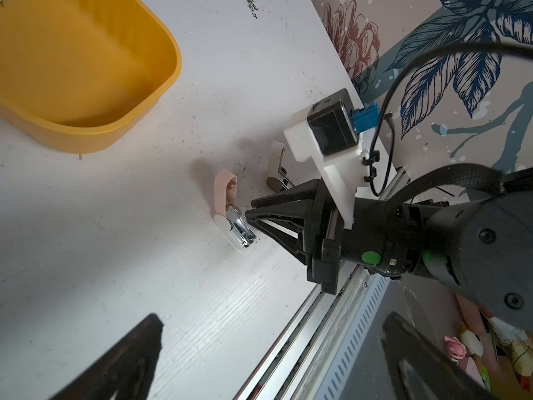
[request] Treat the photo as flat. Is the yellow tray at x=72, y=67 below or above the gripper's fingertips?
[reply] above
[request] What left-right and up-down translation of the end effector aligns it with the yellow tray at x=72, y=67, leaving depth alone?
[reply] left by 20.8 cm, then up by 9.4 cm
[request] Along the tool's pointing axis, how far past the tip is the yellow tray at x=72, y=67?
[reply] roughly 21.0 cm
